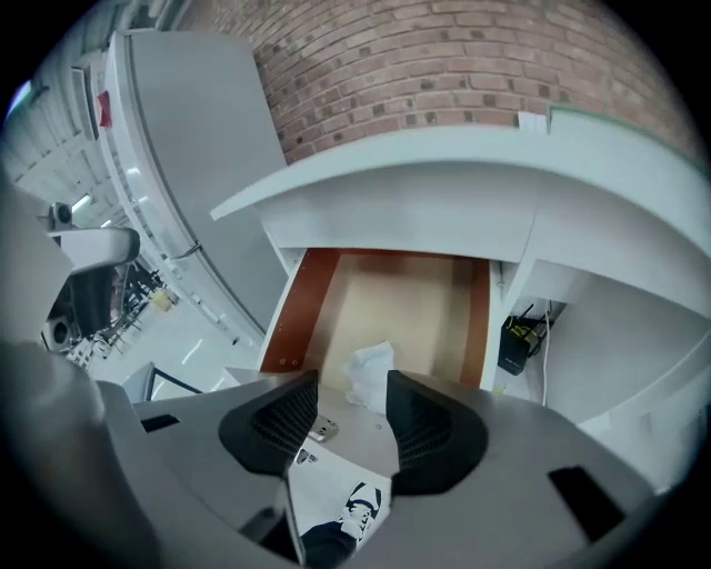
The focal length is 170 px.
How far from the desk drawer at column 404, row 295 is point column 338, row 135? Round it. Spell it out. sixty-six centimetres
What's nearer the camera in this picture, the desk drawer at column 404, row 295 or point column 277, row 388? point column 277, row 388
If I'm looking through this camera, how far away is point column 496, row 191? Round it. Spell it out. eight centimetres
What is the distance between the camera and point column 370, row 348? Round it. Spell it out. twenty-six centimetres
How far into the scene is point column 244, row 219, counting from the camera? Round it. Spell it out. fifty-one centimetres
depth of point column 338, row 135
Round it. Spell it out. fifty-one centimetres
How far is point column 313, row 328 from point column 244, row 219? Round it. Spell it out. forty-seven centimetres
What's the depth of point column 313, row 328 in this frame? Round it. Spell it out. thirty-four centimetres
